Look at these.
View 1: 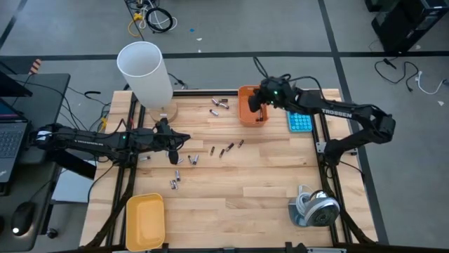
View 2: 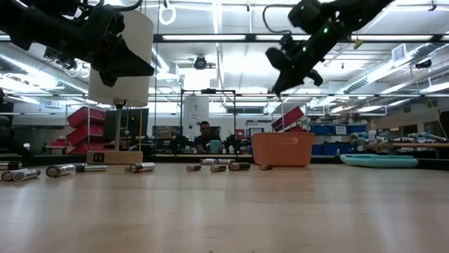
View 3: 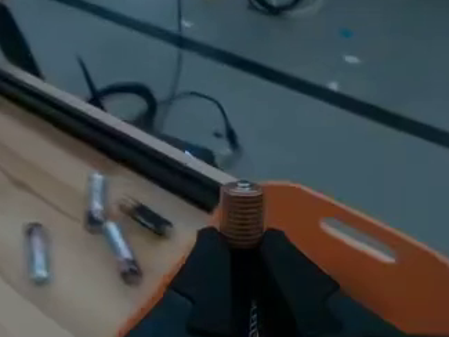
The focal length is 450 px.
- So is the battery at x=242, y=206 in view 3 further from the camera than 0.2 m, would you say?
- No
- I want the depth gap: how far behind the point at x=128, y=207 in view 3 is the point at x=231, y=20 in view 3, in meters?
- From the viewpoint, the point at x=231, y=20 in view 3 is farther than the point at x=128, y=207 in view 3 by approximately 1.648 m.
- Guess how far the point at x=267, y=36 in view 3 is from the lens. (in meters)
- The range from the camera to the point at x=267, y=36 in view 3 is 1.912 m.
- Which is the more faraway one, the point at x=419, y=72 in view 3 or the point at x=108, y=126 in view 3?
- Between the point at x=419, y=72 in view 3 and the point at x=108, y=126 in view 3, the greater distance from the camera belongs to the point at x=419, y=72 in view 3.
